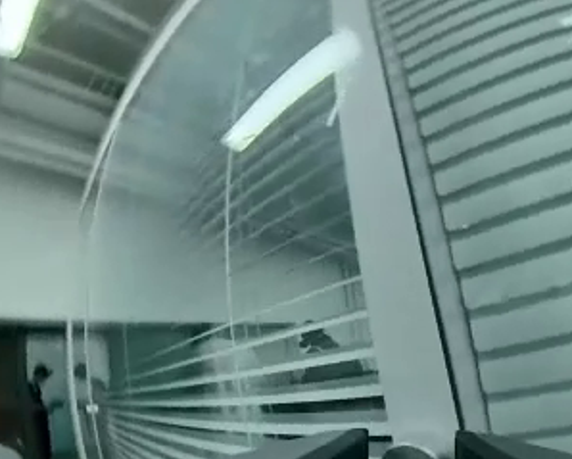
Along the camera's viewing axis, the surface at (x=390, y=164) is 13.4 centimetres out.
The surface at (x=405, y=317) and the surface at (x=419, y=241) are 3.3 centimetres apart.
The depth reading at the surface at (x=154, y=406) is 39.2 centimetres.
